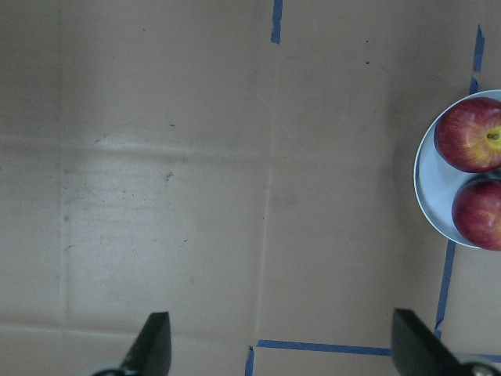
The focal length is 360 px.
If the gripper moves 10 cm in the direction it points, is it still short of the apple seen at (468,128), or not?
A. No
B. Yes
B. Yes
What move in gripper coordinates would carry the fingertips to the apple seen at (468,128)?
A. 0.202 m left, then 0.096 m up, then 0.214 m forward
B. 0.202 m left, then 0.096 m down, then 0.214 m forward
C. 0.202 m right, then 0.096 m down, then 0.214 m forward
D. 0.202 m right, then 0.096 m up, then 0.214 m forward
D. 0.202 m right, then 0.096 m up, then 0.214 m forward
